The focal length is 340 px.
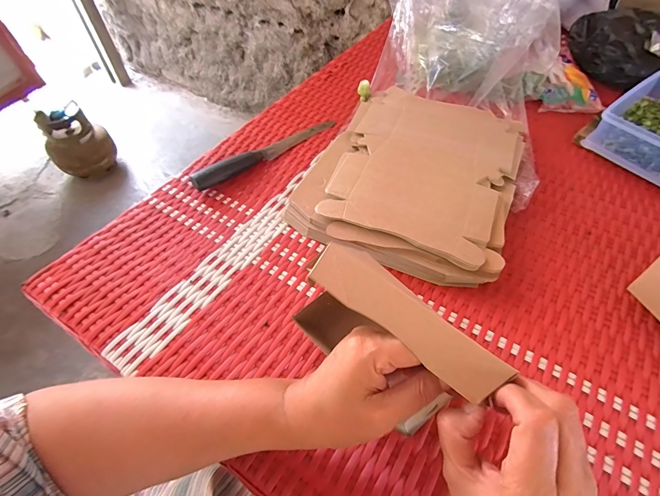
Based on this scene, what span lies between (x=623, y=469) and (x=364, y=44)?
2.594ft

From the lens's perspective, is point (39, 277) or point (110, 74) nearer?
point (39, 277)

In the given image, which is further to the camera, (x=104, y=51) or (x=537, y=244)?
(x=104, y=51)

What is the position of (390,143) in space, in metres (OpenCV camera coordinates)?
(0.086, -0.148, 0.483)

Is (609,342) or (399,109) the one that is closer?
(609,342)

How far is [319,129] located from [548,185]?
354 mm

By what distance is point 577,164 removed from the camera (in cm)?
51.3

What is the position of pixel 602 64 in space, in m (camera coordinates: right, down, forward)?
(0.506, -0.341, 0.631)

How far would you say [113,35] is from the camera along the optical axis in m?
2.026

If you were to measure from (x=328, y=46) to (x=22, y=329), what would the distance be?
1523 mm

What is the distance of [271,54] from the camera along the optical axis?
1.544 metres

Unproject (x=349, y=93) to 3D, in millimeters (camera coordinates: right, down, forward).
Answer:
(37, -291, 641)

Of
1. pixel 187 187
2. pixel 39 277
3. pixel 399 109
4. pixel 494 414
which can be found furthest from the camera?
pixel 399 109

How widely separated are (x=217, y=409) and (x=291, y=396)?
0.178 ft

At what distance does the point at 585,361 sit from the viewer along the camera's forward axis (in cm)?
33.2

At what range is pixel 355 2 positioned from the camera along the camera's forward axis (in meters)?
1.225

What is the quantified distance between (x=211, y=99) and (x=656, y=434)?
2.176 m

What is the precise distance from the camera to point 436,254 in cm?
37.6

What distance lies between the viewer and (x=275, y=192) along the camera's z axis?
476 mm

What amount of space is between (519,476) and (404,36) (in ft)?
2.069

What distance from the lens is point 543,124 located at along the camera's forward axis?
0.572 metres

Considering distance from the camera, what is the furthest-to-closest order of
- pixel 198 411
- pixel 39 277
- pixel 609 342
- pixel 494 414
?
pixel 39 277 > pixel 609 342 > pixel 198 411 > pixel 494 414

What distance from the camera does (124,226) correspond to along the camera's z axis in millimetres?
424
